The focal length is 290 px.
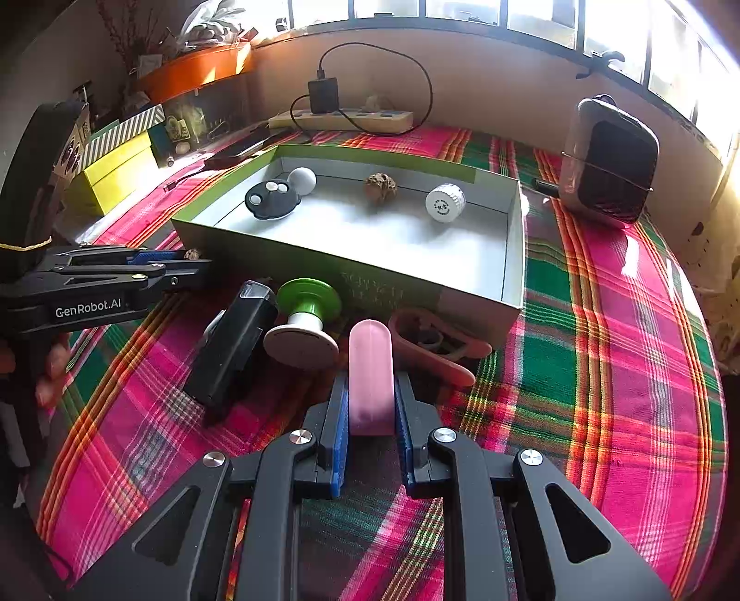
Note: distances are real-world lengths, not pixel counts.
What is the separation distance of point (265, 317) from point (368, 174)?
0.180 m

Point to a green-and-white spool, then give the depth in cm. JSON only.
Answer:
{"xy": [305, 323], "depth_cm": 12.2}

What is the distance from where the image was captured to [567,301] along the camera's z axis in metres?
0.160

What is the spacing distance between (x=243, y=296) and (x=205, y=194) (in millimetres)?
135

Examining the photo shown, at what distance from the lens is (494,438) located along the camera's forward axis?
0.110m

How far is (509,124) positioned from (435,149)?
20.4cm

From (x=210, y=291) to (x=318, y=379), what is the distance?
102 mm

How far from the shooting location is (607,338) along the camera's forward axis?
0.137 m

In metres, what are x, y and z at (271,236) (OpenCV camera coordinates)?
(-0.074, -0.057, 0.206)

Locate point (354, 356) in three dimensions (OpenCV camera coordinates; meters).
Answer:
(-0.005, 0.019, 0.114)

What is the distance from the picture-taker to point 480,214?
21.5 centimetres

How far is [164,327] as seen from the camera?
15.5cm

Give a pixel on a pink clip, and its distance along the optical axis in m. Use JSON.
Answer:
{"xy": [434, 347], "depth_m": 0.126}

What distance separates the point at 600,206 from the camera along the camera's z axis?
0.678 feet

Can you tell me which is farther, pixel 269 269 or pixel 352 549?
pixel 269 269

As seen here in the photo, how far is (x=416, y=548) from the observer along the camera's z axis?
3.22 inches

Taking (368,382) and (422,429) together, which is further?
(368,382)

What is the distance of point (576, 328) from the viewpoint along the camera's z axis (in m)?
0.143

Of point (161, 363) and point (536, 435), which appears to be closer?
point (536, 435)

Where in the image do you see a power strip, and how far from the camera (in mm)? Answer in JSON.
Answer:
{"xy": [342, 120], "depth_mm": 384}

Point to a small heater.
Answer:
(610, 167)
